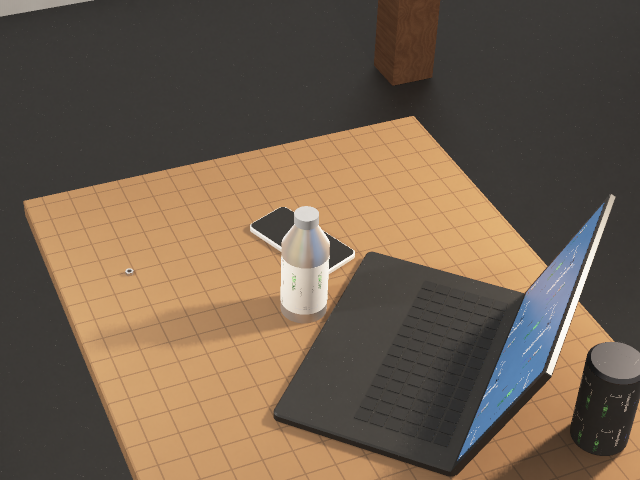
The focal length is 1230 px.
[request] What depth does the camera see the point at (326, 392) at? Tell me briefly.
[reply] The point at (326, 392) sits about 4.7 ft away.
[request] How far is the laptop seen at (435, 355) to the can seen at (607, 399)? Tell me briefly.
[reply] It comes to 0.8 ft.
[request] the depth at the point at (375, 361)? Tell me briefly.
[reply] 4.9 ft from the camera.
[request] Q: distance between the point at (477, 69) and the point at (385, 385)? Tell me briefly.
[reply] Just about 8.5 ft.
